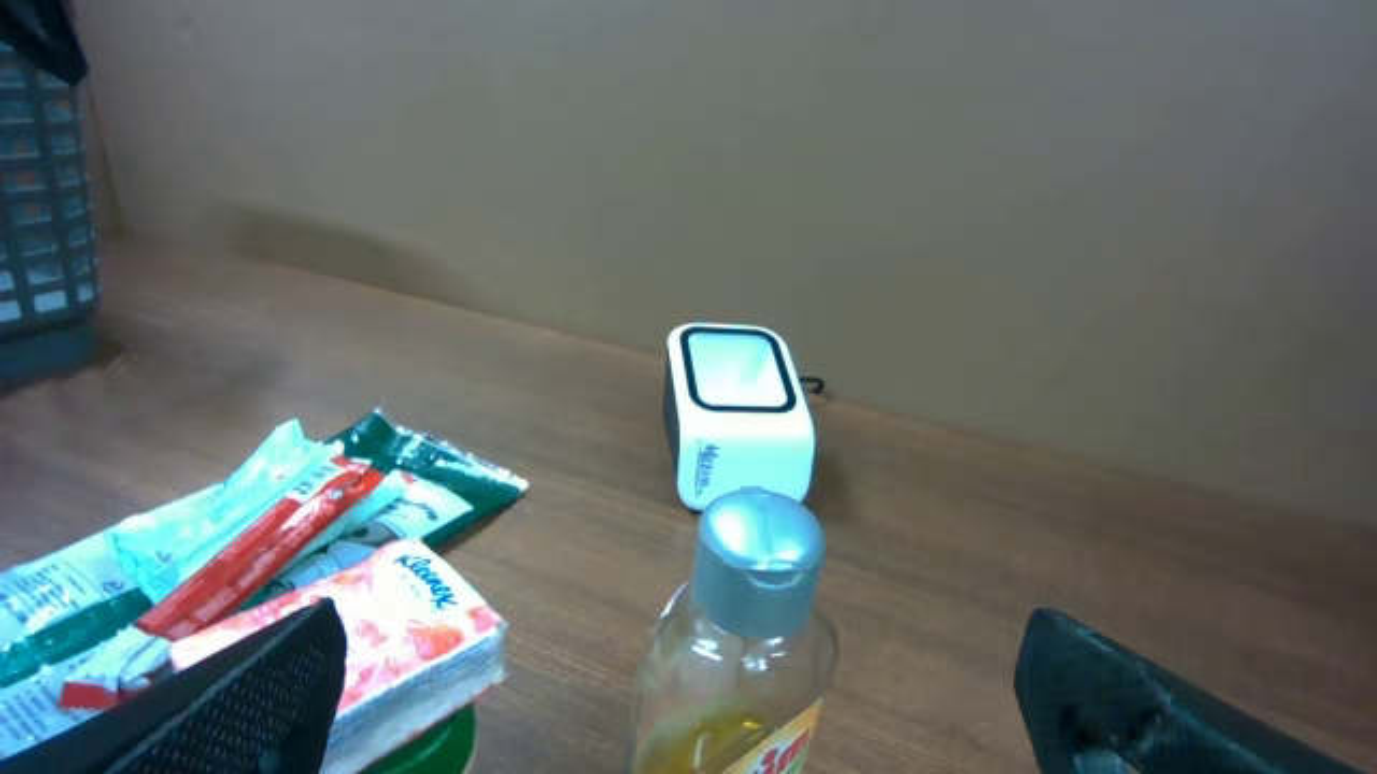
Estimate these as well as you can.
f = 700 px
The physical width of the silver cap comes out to 1.2 in.
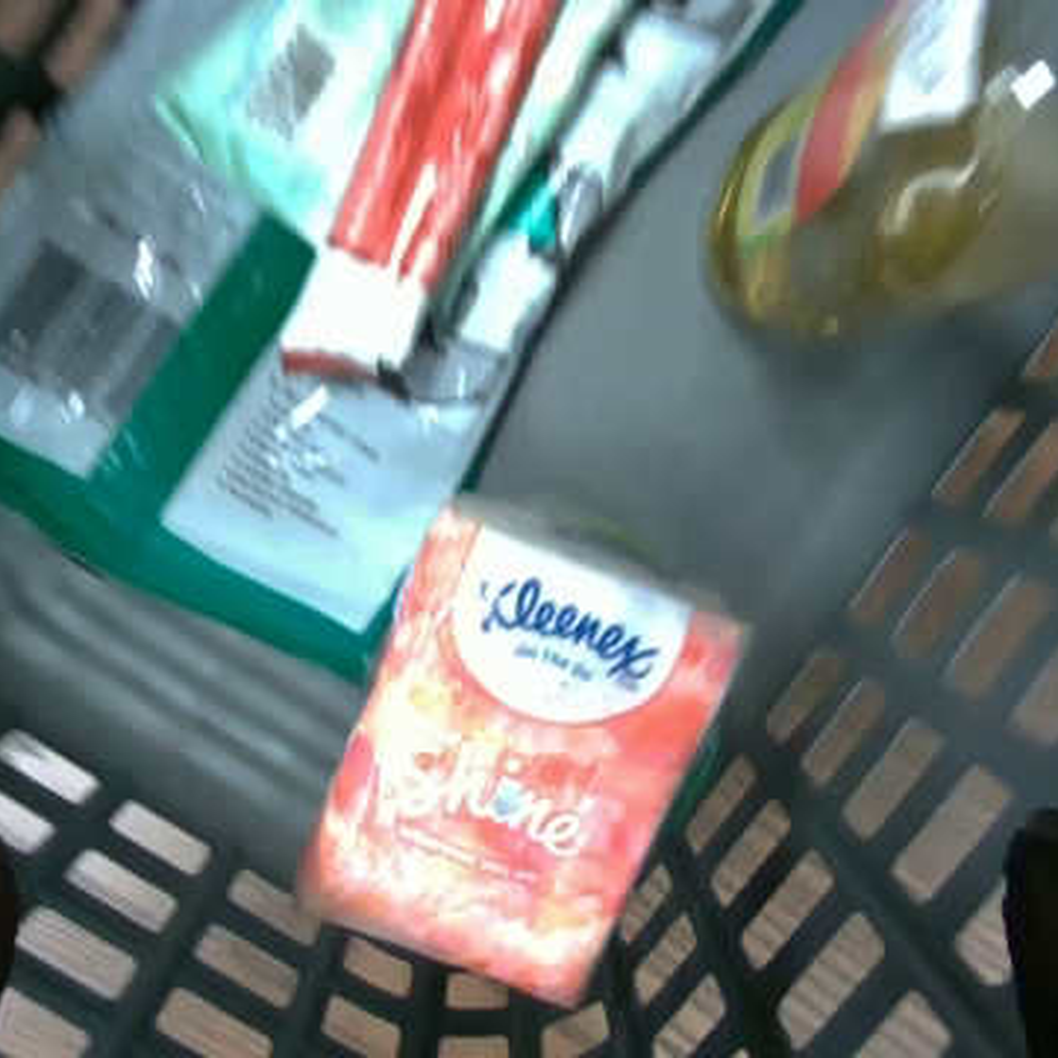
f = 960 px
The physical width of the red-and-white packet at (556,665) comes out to 2.0 in.
